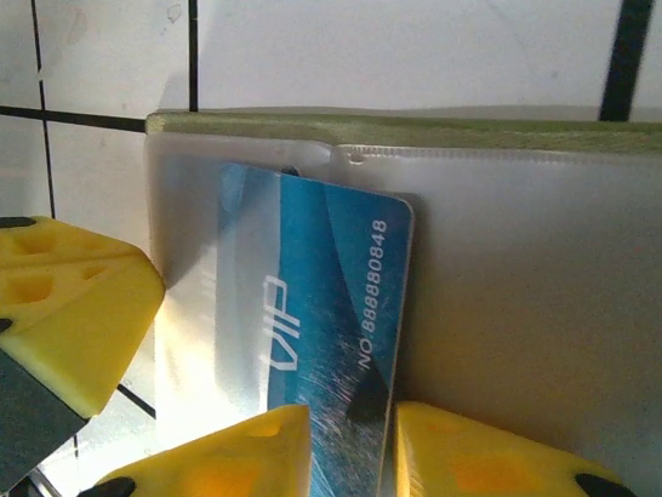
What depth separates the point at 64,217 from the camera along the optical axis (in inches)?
7.57

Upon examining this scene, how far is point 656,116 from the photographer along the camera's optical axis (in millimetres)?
63

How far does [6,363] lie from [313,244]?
71 millimetres

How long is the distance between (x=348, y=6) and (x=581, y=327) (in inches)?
2.76

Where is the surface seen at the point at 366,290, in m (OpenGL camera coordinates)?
(0.007, -0.008, -0.089)

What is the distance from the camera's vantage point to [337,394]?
98 mm

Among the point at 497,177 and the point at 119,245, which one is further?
the point at 119,245

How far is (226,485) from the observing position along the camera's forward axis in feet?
0.22

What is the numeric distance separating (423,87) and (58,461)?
267 millimetres

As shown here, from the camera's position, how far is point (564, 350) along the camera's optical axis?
7.2 centimetres

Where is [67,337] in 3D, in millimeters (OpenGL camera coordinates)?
(-60, -20, -110)

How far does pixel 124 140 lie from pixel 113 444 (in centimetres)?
12.7

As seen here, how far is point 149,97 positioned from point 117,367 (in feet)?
0.25

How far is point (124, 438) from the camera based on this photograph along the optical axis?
7.50 inches

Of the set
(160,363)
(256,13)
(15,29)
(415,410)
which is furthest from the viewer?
(15,29)

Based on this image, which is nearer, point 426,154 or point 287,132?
point 426,154

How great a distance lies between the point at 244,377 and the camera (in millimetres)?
122

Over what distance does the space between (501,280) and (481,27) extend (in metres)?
0.04

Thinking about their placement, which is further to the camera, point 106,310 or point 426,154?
point 106,310

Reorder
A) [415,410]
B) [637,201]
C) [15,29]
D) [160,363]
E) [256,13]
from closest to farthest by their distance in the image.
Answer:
[637,201], [415,410], [256,13], [160,363], [15,29]

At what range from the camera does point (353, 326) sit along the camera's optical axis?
9.2cm

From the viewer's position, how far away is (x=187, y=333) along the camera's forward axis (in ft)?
0.46

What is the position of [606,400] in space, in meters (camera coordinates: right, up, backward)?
(0.041, -0.022, -0.069)
